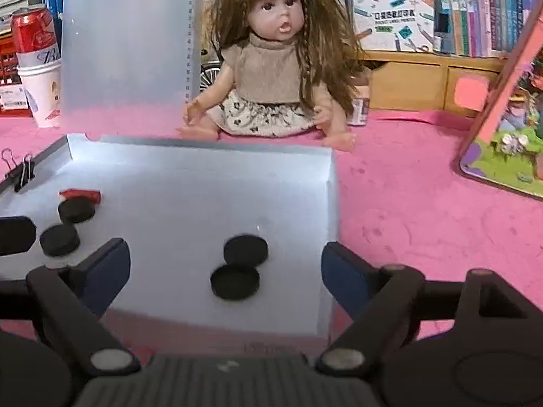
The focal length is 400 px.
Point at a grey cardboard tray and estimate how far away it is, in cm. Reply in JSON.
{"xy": [175, 198], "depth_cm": 36.2}
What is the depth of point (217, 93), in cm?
50.5
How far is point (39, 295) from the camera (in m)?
0.074
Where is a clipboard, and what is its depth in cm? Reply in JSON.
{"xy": [131, 54], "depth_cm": 52.8}
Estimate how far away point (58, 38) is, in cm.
55.8
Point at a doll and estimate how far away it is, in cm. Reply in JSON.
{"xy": [288, 47], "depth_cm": 46.5}
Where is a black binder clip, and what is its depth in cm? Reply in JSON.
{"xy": [21, 172], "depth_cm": 36.2}
